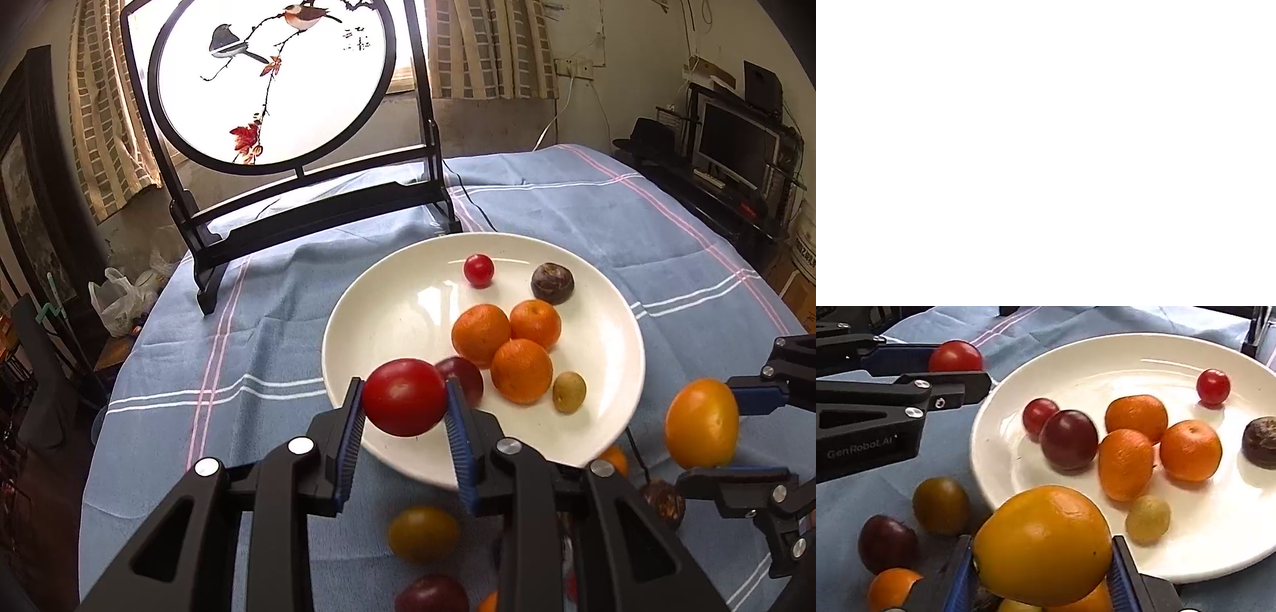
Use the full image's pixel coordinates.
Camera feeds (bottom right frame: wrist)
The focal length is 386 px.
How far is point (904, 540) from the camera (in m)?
0.218
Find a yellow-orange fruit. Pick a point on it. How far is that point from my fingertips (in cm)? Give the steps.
Where the fingertips would meet: pixel (1046, 554), depth ~ 12.9 cm
Yellow-orange fruit: pixel (1042, 541), depth ~ 10.4 cm
Ahead = object depth - fingertip depth = 10.4 - 12.9 = -2.5 cm
Right of the fingertips ~ -0.2 cm
Down from the fingertips ~ -1.1 cm
Straight-line distance = sqrt(ahead**2 + right**2 + down**2) = sqrt((-2.5)**2 + (-0.2)**2 + (-1.1)**2) = 2.7 cm
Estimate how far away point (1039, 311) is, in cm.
49.7
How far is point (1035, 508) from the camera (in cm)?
10.9
